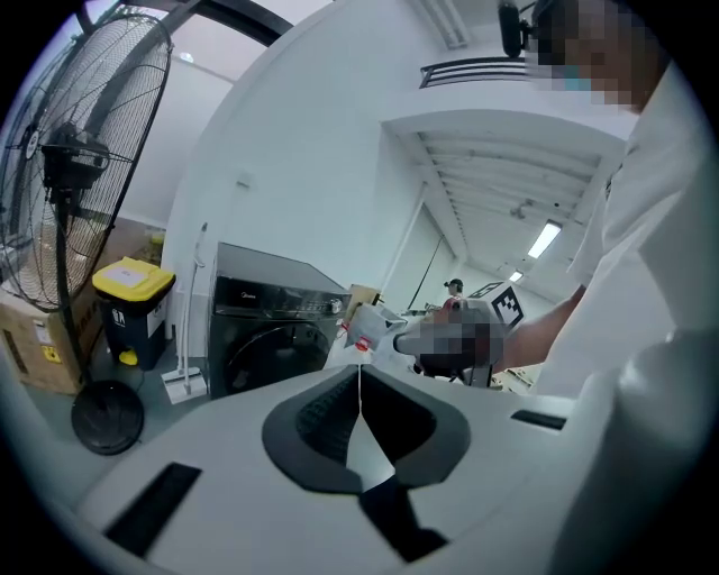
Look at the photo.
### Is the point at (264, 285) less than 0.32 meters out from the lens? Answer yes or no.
no

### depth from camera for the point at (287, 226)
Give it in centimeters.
118.1 centimeters

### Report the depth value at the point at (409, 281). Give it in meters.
3.272 meters

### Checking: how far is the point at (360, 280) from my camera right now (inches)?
79.4 inches

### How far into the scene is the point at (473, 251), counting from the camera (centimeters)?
436.9 centimeters

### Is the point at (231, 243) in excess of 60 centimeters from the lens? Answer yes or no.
yes

